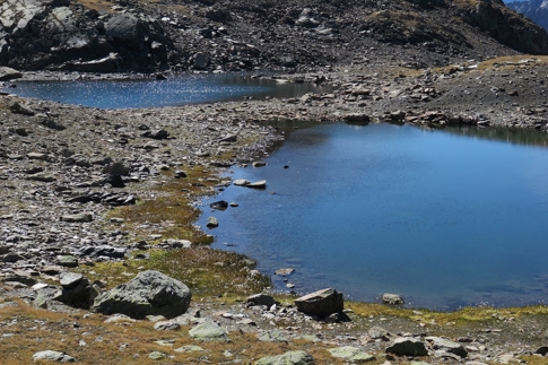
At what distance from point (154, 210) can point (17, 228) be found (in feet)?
30.6

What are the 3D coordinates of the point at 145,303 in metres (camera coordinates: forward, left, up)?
(24.50, 4.68, -4.41)

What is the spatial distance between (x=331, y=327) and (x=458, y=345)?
507 cm

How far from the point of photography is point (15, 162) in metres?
45.1

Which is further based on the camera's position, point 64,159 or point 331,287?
point 64,159

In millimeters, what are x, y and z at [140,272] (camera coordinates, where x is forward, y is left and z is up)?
(28281, 5623, -3806)

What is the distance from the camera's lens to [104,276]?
29522 mm

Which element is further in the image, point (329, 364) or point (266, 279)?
point (266, 279)

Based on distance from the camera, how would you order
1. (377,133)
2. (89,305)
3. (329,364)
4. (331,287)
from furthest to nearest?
(377,133) → (331,287) → (89,305) → (329,364)

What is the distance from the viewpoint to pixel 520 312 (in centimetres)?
2717

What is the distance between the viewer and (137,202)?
4160 cm

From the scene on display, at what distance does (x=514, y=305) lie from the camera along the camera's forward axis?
2840 centimetres

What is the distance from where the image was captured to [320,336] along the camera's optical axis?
23.9 meters

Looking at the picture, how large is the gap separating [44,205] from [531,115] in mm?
59446

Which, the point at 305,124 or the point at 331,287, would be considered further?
the point at 305,124

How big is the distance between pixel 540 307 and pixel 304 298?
34.8ft

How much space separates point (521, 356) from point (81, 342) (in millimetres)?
14615

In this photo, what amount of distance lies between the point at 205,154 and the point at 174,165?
19.4 ft

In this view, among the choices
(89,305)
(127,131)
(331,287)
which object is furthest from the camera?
(127,131)

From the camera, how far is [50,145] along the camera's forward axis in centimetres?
5017

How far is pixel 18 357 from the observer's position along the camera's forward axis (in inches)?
719

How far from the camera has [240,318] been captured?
2556 cm

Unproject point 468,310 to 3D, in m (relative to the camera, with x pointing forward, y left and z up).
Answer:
(27.77, -8.59, -5.63)
